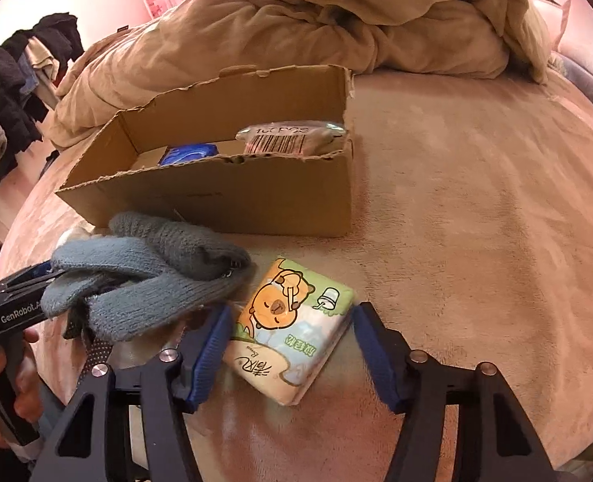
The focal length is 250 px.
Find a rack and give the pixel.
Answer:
(14, 91)

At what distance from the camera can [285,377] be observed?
0.10 m

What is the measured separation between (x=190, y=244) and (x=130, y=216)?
2.21 inches

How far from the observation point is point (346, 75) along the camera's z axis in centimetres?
15.3

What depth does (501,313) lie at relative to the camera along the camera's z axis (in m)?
0.10

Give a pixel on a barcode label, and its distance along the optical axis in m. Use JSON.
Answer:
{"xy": [288, 138], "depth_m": 0.160}

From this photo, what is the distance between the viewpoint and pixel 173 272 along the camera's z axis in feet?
0.38

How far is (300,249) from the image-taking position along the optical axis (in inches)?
6.09

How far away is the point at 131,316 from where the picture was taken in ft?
0.28

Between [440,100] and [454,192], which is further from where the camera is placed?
[440,100]

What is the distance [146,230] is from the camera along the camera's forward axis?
0.417 feet

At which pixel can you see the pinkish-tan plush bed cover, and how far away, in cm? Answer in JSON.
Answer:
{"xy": [480, 218], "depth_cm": 13.9}

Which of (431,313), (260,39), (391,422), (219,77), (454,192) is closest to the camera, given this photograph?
(391,422)

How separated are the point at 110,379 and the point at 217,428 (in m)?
0.08

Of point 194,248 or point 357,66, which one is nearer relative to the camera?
point 194,248

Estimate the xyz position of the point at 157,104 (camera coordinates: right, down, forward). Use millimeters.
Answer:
(-143, -141, 204)

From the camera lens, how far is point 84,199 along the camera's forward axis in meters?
0.15

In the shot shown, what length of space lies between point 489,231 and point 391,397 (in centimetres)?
13.0

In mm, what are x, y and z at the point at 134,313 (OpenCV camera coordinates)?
(-68, 30, 86)

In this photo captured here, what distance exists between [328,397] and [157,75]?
0.47m

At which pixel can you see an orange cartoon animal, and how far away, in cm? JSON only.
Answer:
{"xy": [274, 305], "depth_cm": 11.2}
